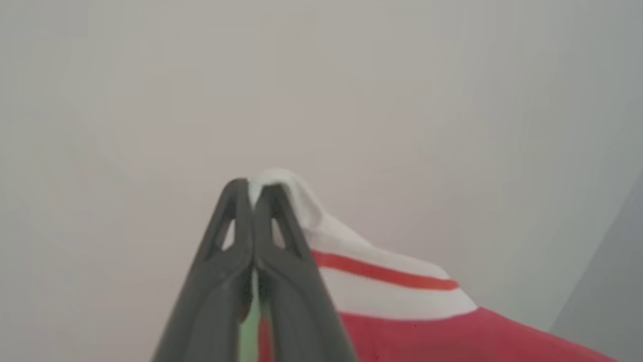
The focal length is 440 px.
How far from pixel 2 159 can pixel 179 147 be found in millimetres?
119

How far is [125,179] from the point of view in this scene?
0.991ft

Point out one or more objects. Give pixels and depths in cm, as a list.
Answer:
- plain pale wall (45, 34): 25.0 cm

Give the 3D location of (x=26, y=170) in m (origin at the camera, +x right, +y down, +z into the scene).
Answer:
(-0.195, -0.006, 0.265)

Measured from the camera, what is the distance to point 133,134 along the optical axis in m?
0.296

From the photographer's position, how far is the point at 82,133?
278 millimetres

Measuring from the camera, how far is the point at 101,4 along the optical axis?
0.266 m

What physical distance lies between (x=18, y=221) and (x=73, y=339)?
0.342 feet

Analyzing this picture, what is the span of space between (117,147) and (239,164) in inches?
3.92

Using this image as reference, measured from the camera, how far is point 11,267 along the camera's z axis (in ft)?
0.912

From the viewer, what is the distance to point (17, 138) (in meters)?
0.257

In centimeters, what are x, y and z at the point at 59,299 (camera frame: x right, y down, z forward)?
(-19.1, 8.8, 30.2)

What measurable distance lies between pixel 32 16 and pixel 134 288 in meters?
0.208

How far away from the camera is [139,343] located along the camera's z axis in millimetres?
346

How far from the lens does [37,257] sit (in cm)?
28.6
